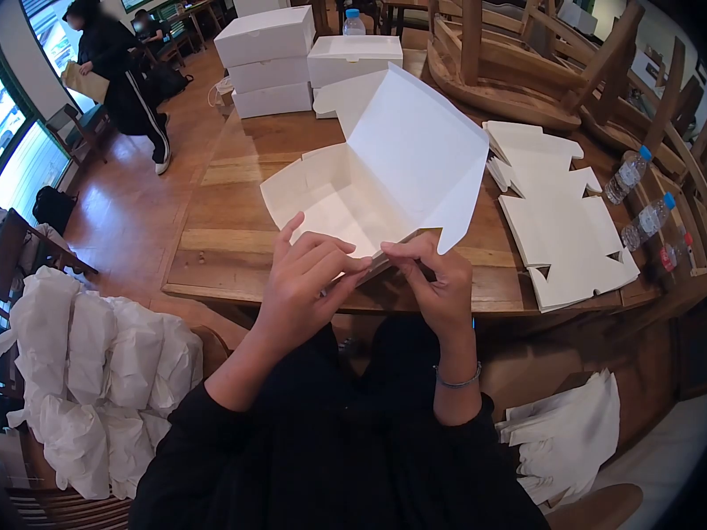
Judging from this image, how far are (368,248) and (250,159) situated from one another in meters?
0.27

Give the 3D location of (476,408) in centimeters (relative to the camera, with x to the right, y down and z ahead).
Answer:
(17.3, 19.7, 30.8)

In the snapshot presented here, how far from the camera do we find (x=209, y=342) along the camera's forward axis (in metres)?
0.59

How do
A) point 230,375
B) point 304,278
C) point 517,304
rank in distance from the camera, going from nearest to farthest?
point 304,278 → point 230,375 → point 517,304

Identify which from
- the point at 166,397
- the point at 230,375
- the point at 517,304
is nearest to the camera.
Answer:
the point at 230,375

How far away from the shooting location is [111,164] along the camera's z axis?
1615 millimetres

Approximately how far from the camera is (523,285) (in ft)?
1.10

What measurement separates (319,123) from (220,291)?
1.182ft

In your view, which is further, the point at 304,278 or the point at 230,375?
the point at 230,375

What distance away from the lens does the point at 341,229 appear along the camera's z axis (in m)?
0.38

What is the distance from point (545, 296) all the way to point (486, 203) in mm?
172

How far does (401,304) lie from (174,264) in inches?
13.42

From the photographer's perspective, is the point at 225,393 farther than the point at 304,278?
Yes

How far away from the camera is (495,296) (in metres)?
0.33

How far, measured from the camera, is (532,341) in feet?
1.76

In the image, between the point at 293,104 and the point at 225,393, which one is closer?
the point at 225,393

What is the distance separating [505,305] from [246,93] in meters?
0.59

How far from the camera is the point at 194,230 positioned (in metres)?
0.38

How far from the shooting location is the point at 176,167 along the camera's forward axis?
1436 mm

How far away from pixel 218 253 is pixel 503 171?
0.47 meters

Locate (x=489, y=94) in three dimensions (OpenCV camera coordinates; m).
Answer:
(0.294, -0.351, 0.434)

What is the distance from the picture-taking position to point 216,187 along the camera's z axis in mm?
415

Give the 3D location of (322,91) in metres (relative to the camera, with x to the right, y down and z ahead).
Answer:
(-0.037, -0.224, 0.297)
